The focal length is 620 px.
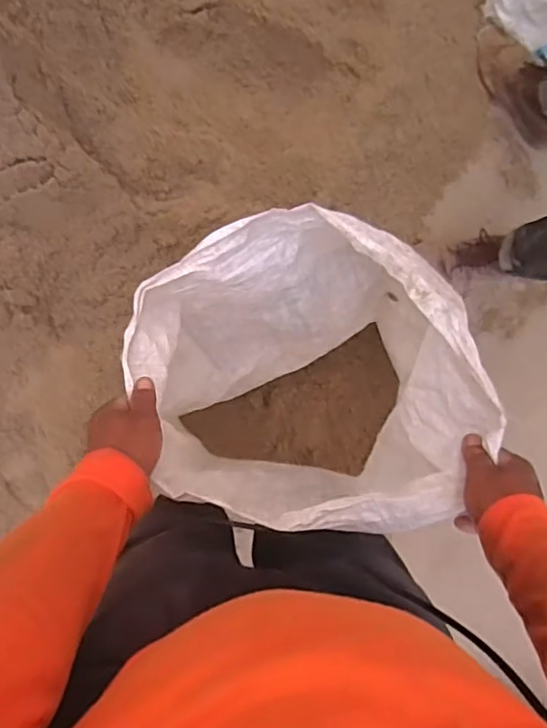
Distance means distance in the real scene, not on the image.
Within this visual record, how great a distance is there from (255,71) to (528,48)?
0.594 metres

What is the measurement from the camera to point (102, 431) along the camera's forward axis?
0.569 meters

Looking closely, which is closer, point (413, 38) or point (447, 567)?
point (413, 38)

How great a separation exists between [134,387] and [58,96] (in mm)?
603

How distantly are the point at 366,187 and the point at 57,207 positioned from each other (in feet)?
1.817

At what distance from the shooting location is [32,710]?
1.129 ft

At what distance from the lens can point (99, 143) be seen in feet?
3.376

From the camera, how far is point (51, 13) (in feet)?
3.064

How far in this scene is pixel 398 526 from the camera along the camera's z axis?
64.9 centimetres

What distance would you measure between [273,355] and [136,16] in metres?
0.638

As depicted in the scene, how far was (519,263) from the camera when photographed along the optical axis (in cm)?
114.1

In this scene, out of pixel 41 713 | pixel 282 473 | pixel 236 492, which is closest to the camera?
pixel 41 713

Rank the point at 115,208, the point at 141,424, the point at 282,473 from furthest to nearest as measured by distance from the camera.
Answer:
the point at 115,208 > the point at 282,473 > the point at 141,424

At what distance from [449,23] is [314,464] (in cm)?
88.8

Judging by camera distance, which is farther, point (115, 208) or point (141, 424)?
point (115, 208)

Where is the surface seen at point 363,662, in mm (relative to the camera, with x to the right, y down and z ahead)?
(43, 145, 315)

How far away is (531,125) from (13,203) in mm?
1033

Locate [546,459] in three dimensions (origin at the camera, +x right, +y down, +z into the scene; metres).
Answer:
(0.591, 0.205, 1.397)

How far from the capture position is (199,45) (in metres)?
1.126

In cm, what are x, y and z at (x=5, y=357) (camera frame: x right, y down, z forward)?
(-47.5, -1.1, 107.7)

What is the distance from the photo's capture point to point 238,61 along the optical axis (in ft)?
3.822

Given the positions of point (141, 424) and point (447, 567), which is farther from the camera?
point (447, 567)

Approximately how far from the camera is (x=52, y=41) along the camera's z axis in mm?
946
